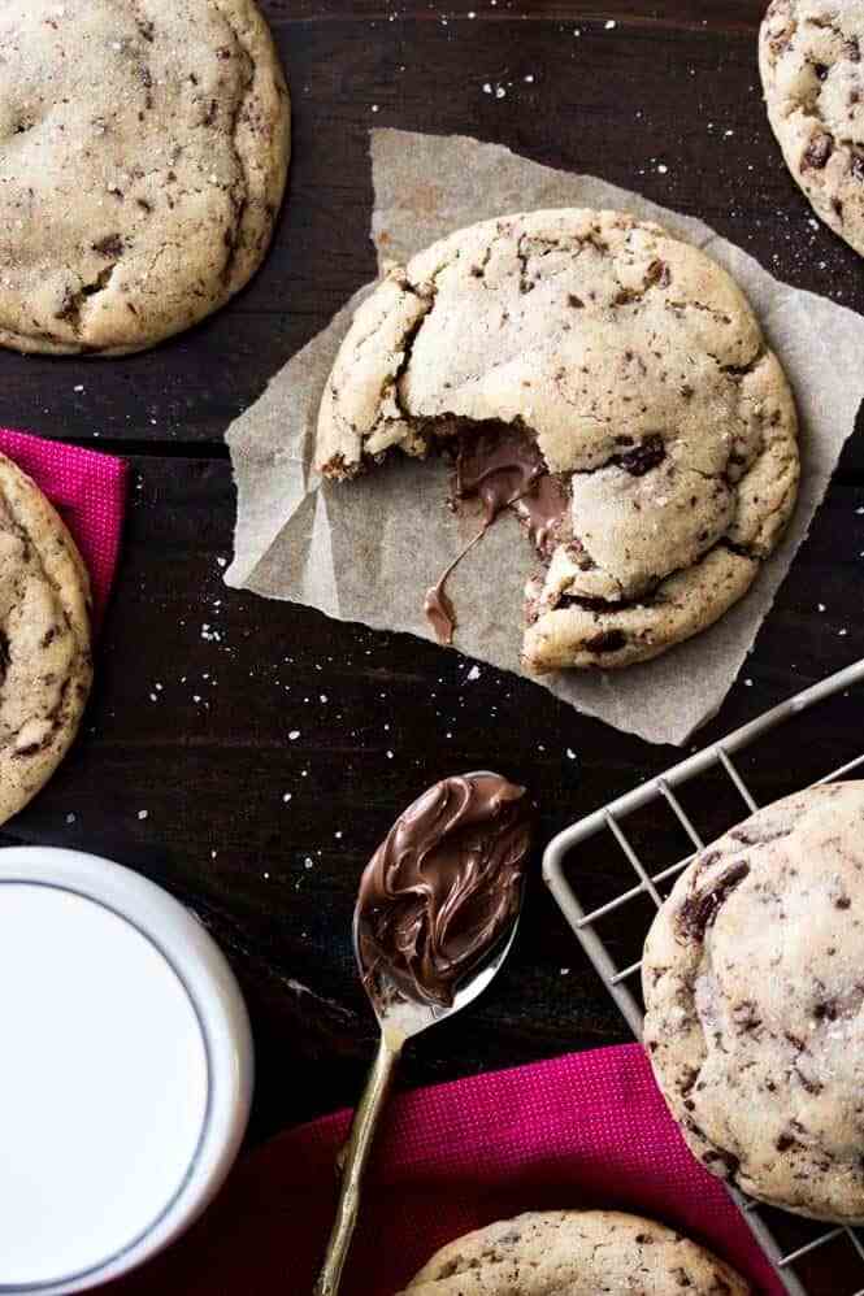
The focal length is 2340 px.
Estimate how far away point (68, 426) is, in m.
0.465
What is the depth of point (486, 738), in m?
0.455
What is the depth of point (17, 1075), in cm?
40.7
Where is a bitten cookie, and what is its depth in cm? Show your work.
Pixel: (589, 416)
Opposite edges: (417, 256), (756, 572)
Apparent size = sqrt((756 - 417)**2 + (572 - 256)**2) = 463 px
Real size ~ 8.7 cm
Distance = focal length * real size / apparent size = 2340 * 8.7 / 463 = 44.0 cm
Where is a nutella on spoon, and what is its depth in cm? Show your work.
Pixel: (442, 887)
Opposite edges: (374, 996), (499, 775)
Apparent size = sqrt((499 - 374)**2 + (996 - 775)**2) = 254 px
Real size ~ 4.8 cm
Distance = focal length * real size / apparent size = 2340 * 4.8 / 254 = 44.2 cm
